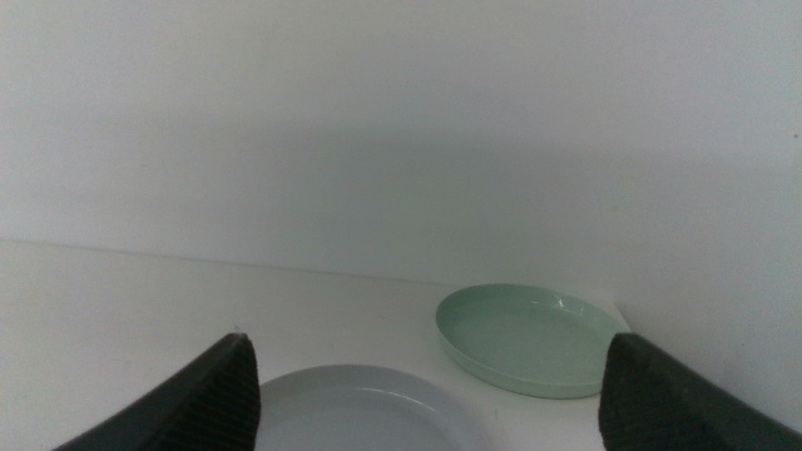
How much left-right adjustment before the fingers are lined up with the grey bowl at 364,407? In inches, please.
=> left: 1.4 inches
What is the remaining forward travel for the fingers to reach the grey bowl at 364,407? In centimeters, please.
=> ~25.7 centimeters
